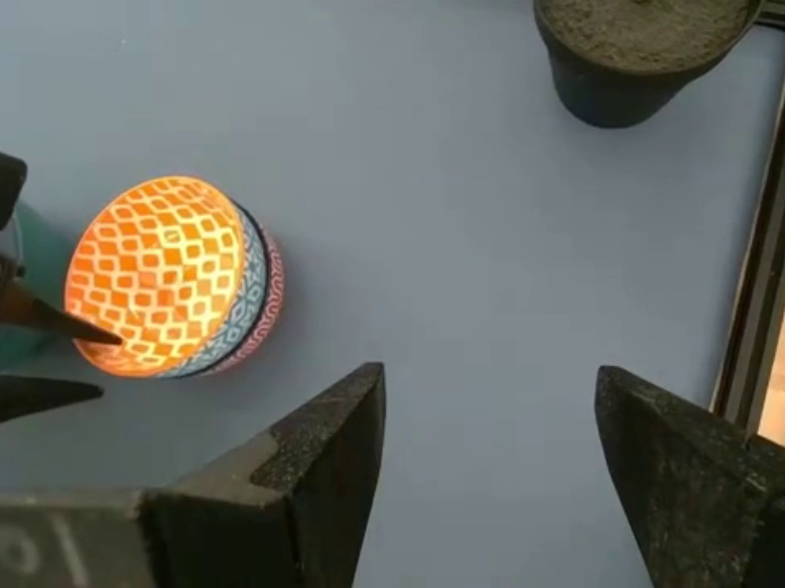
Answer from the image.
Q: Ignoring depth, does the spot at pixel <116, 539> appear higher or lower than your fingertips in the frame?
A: lower
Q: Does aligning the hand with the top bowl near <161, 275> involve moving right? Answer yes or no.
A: no
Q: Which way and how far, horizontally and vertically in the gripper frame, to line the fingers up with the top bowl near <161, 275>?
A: 175 millimetres to the left and 40 millimetres down
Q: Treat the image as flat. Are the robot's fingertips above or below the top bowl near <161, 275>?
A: below
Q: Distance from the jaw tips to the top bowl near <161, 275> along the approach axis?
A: 195 millimetres
